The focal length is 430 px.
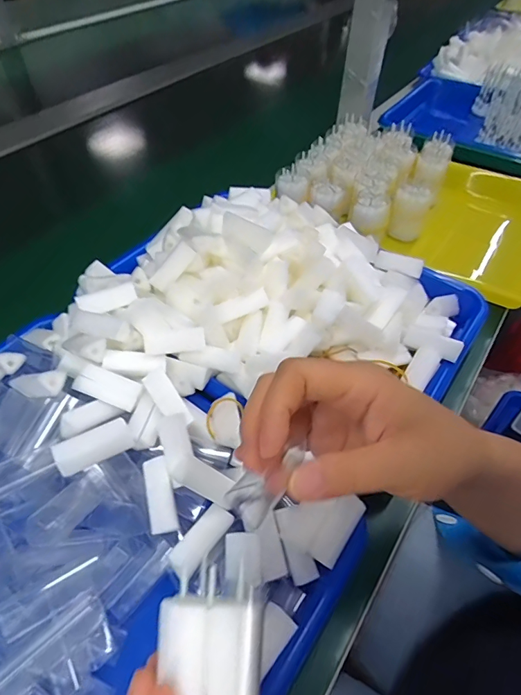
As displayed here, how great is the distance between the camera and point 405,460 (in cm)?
19.6

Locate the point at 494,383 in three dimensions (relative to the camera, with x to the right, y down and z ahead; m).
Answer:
(0.620, 0.097, 1.147)

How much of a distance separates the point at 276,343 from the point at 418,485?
0.19 meters

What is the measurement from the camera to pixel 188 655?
0.16 metres

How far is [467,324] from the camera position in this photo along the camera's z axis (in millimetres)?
417

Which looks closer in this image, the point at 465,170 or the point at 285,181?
the point at 285,181

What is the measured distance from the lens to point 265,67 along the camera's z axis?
7.614 ft

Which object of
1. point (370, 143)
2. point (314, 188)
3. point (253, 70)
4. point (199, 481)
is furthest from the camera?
point (253, 70)

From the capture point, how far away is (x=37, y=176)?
130.3cm

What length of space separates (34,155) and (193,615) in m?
1.45

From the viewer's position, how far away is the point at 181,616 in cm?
16.2

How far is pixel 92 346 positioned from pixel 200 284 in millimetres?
106

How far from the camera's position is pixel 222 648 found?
0.16 metres

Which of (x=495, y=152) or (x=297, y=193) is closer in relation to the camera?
(x=297, y=193)

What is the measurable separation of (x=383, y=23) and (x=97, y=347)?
23.95 inches

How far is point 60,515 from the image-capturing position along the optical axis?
272mm

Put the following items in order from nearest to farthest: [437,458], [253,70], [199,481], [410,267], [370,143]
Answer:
1. [437,458]
2. [199,481]
3. [410,267]
4. [370,143]
5. [253,70]

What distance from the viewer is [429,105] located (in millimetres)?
897

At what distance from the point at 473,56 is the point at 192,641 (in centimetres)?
123.2

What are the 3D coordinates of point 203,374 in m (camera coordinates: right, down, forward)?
(-0.044, 0.021, 0.330)

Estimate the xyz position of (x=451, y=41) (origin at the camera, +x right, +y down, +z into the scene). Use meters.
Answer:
(0.443, -0.708, 1.018)

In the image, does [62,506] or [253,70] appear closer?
[62,506]

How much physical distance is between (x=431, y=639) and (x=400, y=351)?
249 mm
